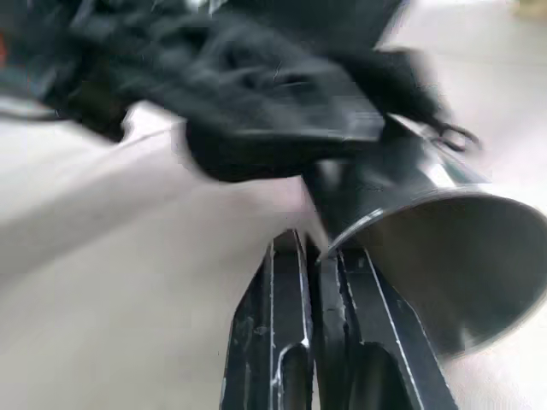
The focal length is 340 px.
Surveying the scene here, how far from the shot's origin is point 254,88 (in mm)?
69

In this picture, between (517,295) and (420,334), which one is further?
(517,295)

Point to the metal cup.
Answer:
(428, 222)

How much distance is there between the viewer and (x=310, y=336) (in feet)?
0.189

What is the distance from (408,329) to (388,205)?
24 mm

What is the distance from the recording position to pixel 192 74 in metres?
0.072

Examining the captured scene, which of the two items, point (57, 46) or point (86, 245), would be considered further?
point (86, 245)

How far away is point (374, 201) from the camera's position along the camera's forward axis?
0.072 m

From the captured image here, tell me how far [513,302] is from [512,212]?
0.92 inches

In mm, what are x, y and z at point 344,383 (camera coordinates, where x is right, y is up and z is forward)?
(14, -33, 61)

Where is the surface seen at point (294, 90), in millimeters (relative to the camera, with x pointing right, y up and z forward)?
(5, 24, 70)

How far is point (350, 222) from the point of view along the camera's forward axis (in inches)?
2.88

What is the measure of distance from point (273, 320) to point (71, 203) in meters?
0.173

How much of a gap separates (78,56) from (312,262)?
0.078 meters

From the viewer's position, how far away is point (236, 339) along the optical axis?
6.1 cm

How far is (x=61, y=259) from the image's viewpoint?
155 mm

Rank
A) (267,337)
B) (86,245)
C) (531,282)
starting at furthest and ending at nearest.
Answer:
(86,245), (531,282), (267,337)

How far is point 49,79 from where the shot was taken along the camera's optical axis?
8.9 centimetres
